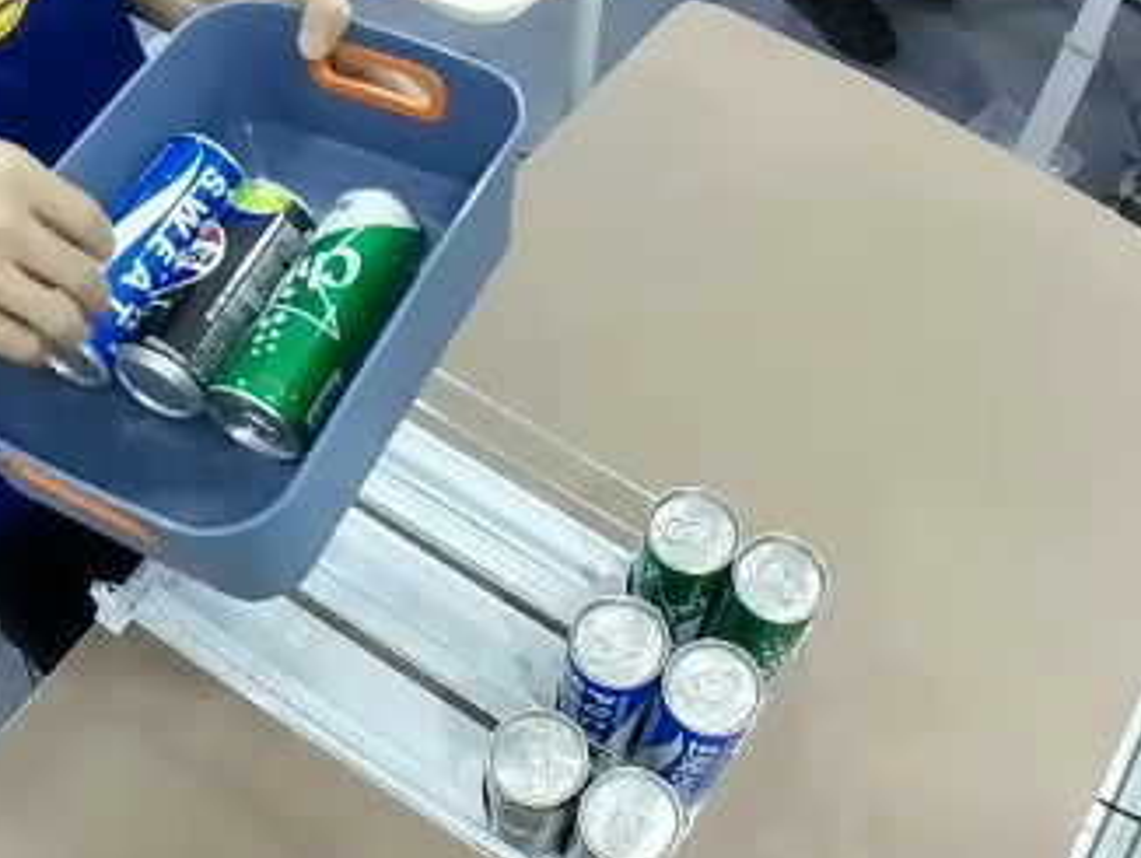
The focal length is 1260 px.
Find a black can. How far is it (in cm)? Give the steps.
Position in the image: (232, 271)
Edge pixels: (145, 405), (279, 188)
Span in pixels = √((279 - 145)² + (405 - 188)²) = 255 px
Actual span ≈ 12.2 cm
Distance from the camera = focal length · actual span / span in pixels = 1260 · 12.2 / 255 = 60.3 cm
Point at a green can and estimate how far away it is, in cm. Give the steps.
Position in the image: (323, 316)
Edge pixels: (241, 444), (400, 205)
Span in pixels = √((400 - 241)² + (444 - 205)²) = 287 px
Actual span ≈ 13.3 cm
Distance from the camera = focal length · actual span / span in pixels = 1260 · 13.3 / 287 = 58.4 cm
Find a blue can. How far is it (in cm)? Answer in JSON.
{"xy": [176, 201], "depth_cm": 58.0}
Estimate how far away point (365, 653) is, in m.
0.77
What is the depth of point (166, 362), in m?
0.55
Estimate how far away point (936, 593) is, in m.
0.80
